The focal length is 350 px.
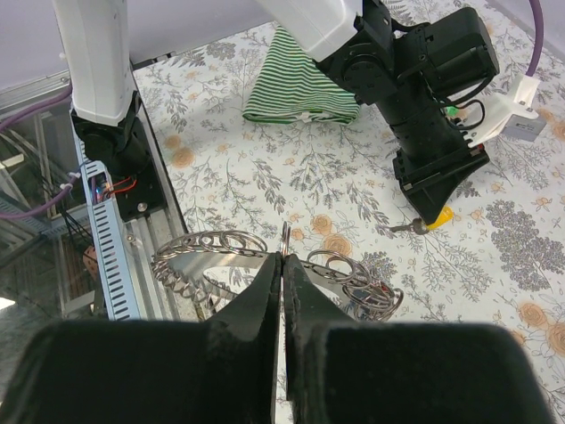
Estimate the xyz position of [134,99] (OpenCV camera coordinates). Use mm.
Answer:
(-201, -152, 472)

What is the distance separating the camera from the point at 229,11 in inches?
29.06

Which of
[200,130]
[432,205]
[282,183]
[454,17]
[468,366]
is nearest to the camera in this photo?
[468,366]

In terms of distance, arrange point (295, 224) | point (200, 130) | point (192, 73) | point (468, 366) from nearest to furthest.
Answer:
1. point (468, 366)
2. point (295, 224)
3. point (200, 130)
4. point (192, 73)

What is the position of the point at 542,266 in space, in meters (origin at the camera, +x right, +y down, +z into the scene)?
(0.336, 0.071, 0.442)

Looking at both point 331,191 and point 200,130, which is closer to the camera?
point 331,191

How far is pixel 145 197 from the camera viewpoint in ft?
1.744

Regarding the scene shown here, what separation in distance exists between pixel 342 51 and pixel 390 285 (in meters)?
0.289

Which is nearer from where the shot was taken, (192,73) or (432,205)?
(432,205)

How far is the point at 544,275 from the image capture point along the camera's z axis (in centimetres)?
43.7

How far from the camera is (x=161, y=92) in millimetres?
649

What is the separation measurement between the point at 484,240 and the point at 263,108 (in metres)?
0.391

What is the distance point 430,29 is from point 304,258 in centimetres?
30.0

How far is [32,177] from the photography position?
0.594m

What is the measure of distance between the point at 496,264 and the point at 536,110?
28.9 centimetres

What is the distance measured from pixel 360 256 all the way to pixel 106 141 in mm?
366

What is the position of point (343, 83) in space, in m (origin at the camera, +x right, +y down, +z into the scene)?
(0.059, -0.124, 0.335)

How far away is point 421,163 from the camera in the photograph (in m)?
0.413

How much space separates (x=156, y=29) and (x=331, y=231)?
561 millimetres

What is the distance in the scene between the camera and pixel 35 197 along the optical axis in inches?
22.55

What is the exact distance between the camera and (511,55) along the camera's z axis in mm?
621

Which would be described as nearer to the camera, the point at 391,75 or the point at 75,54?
the point at 391,75

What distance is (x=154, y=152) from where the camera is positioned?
1.915ft
